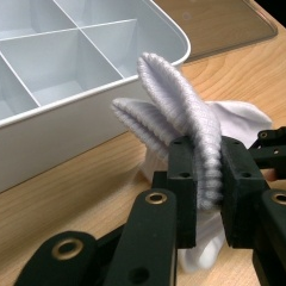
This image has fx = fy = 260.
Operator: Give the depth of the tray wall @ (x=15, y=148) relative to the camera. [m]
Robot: That's 0.218 meters.
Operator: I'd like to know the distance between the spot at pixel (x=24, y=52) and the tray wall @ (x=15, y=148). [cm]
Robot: About 11.9 centimeters apart.
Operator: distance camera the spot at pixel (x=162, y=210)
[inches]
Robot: Looks like 2.8 inches.
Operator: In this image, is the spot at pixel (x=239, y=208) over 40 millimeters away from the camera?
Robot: Yes.
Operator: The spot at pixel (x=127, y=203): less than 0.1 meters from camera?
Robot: No.
